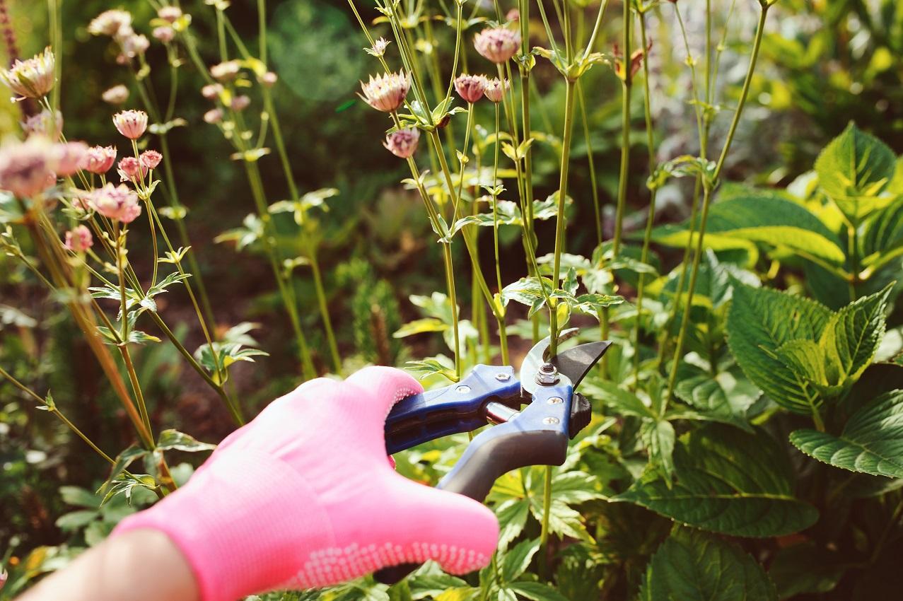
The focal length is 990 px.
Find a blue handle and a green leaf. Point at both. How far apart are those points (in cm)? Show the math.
Blue handle: pixel (449, 408), depth ≈ 56.4 cm
Green leaf: pixel (726, 486), depth ≈ 73.1 cm
Difference in the image plane ≈ 21.9 cm
Depth difference = 73.1 - 56.4 = 16.7 cm
Distance = √(difference in the image plane² + depth difference²) = √(21.9² + 16.7²) = 27.5 cm
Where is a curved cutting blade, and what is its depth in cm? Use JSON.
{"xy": [561, 360], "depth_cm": 59.4}
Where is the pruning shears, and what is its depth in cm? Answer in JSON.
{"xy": [504, 416], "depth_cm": 54.5}
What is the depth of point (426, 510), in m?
0.471
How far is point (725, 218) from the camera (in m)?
0.858
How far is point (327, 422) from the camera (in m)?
0.504
